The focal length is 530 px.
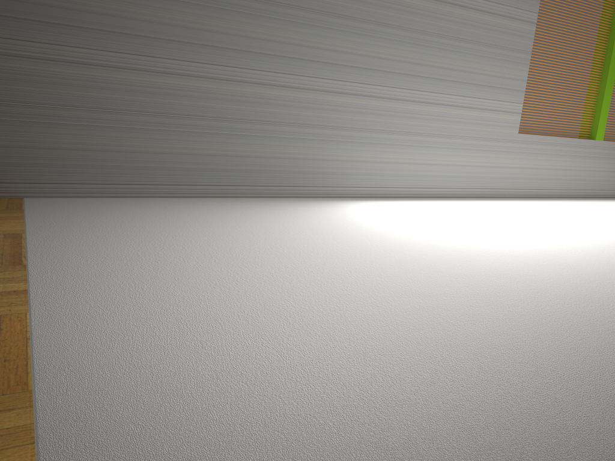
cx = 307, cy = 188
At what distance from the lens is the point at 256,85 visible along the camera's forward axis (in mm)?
3925

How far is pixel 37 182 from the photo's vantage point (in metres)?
3.36

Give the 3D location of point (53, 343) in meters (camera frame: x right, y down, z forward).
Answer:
(-0.76, 0.46, 1.58)

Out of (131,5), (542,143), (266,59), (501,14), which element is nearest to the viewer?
(131,5)

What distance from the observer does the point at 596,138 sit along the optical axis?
595 cm

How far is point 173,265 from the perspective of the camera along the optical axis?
2.37 metres

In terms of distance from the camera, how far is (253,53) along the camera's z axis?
387cm

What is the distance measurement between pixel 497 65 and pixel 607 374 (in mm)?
3815

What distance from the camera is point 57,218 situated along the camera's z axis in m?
2.96

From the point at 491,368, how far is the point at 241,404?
32.9 inches

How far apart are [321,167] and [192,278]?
2.24m

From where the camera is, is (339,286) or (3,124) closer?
(339,286)

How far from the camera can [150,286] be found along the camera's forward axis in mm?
2101

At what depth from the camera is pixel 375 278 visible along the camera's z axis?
2475mm

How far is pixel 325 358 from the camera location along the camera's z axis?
1.66 m

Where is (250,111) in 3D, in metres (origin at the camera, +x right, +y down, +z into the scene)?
(-0.42, -0.57, 3.94)

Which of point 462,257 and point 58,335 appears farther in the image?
point 462,257

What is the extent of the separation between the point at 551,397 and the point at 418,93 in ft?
11.2

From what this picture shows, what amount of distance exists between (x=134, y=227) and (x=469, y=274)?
180 centimetres

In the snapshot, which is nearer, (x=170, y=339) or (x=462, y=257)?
(x=170, y=339)

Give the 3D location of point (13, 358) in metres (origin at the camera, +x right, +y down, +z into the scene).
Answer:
(-0.82, 0.47, 1.48)

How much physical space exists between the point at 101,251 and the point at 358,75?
261 centimetres

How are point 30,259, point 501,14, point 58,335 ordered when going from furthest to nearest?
point 501,14, point 30,259, point 58,335
